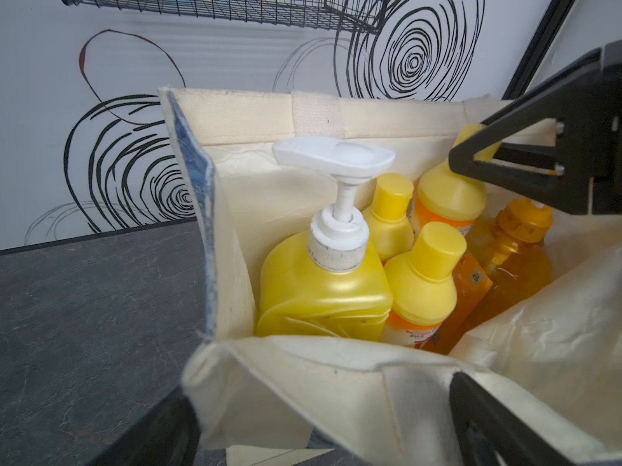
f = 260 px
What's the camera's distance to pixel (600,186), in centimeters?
12.1
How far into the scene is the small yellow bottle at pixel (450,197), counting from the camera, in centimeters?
18.5
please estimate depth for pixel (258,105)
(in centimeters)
17.6
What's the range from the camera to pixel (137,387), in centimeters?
30.6
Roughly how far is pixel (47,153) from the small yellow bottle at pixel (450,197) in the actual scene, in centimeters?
54.6
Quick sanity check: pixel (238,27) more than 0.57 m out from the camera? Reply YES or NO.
NO.
